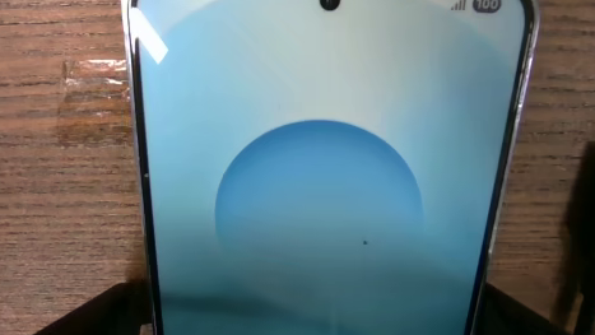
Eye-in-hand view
Give me the depth of the phone located at 317,184. Don't use digits. seventy-eight millimetres
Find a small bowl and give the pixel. no small bowl in this image
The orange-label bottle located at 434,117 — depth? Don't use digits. not in frame
